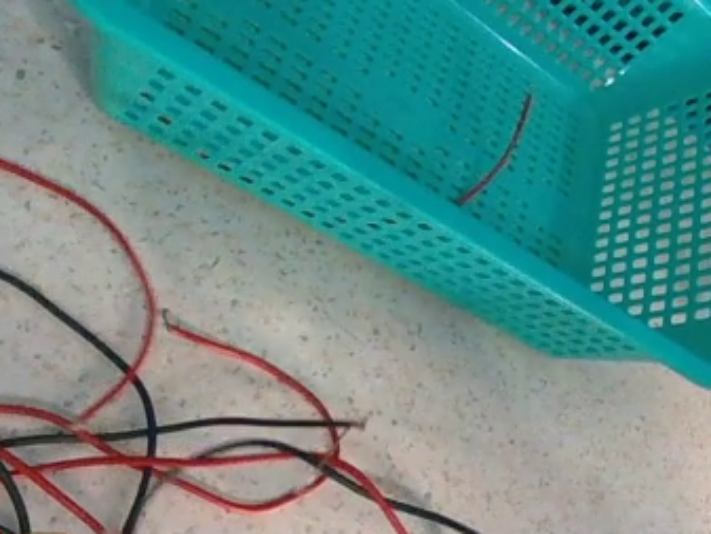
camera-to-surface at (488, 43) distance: 514 millimetres.
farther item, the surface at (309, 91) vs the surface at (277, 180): The surface at (309, 91).
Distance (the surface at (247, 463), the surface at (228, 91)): 158 millimetres.
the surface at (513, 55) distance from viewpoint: 522 millimetres.
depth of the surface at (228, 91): 279 millimetres.
